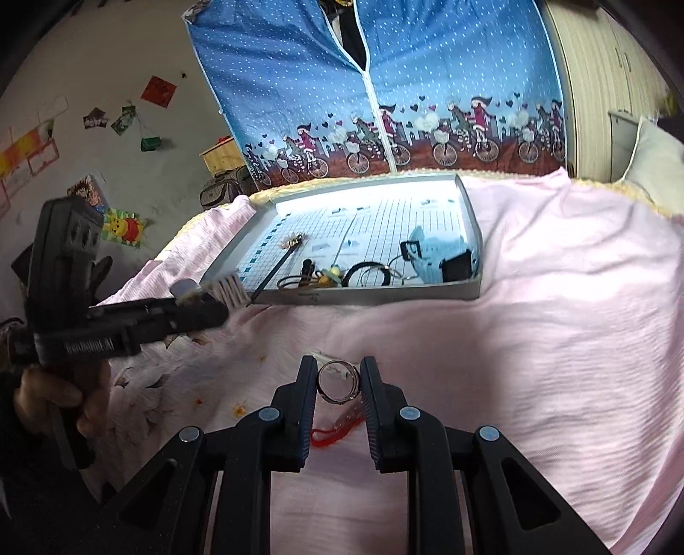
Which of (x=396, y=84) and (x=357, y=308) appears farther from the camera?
(x=396, y=84)

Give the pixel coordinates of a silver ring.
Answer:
(333, 400)

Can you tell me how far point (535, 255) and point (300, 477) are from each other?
0.965ft

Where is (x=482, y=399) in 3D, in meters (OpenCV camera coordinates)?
(0.097, 0.068, 0.148)

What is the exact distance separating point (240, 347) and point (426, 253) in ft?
0.690

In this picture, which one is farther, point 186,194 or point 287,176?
point 186,194

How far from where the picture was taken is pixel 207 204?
52.25 inches

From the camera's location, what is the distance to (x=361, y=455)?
138 millimetres

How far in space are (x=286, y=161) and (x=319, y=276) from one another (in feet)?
3.475

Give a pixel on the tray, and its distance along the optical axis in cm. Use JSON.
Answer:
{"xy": [385, 296], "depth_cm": 23.3}

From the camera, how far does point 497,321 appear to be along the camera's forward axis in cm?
19.0

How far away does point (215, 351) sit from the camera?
25.9cm

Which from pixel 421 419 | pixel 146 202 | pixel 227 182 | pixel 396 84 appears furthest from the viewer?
pixel 146 202

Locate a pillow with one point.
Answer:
[658, 162]

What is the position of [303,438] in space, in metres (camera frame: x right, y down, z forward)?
(-0.010, 0.041, 0.069)

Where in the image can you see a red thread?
[328,436]

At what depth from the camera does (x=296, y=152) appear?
1.069 metres

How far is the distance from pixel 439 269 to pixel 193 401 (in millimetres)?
242

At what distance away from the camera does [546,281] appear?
19.0cm

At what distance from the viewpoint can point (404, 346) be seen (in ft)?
0.672

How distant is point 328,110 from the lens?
2.858 ft

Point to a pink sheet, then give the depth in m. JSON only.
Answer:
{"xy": [535, 342], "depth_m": 0.160}

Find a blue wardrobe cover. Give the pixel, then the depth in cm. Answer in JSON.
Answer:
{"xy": [385, 85], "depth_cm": 72.3}
